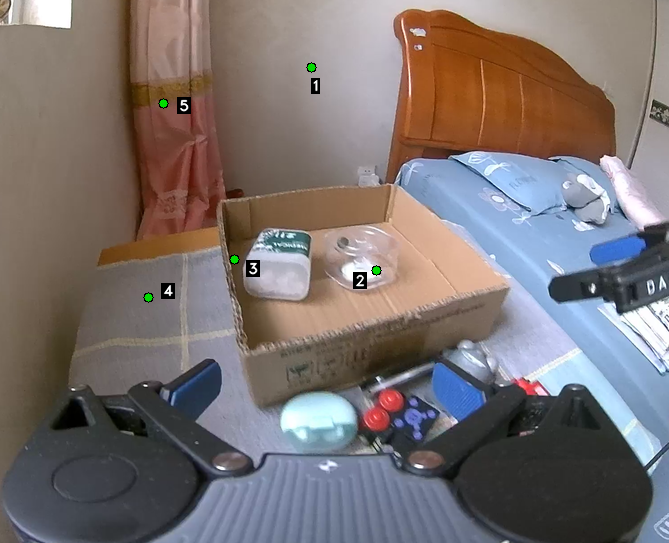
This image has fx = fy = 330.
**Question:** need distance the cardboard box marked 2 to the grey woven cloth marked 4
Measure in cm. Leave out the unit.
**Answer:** 26.0

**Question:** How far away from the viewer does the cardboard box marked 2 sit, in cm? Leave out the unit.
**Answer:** 36.9

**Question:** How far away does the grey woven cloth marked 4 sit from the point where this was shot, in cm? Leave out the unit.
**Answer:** 33.5

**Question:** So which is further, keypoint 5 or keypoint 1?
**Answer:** keypoint 1

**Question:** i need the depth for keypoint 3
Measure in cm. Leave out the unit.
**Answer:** 38.8

